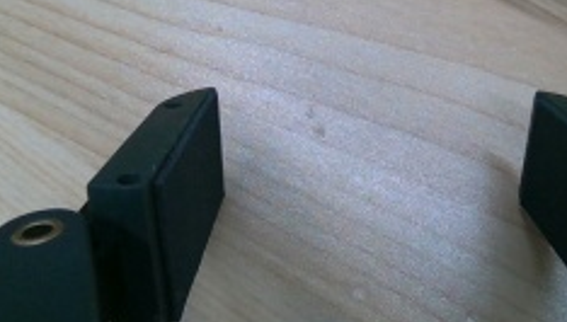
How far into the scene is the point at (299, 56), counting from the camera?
It's roughly 121 millimetres from the lens.

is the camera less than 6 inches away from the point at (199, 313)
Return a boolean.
true

